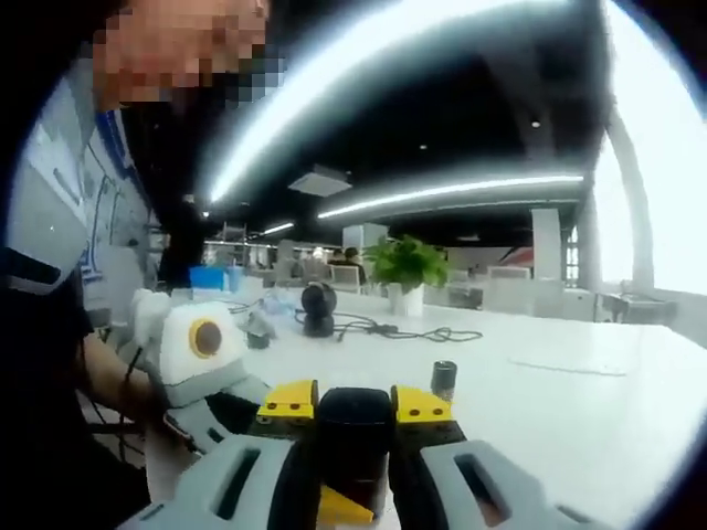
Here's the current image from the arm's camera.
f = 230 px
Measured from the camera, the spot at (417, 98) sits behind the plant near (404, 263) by 1.045 metres.
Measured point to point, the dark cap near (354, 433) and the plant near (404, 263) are 0.783 metres apart.
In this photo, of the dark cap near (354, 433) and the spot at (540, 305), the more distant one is the spot at (540, 305).
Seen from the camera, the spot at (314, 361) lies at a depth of 0.410 metres.
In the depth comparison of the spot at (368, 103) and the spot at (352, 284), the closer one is the spot at (368, 103).
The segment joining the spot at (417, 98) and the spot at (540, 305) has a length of 2.201 metres.
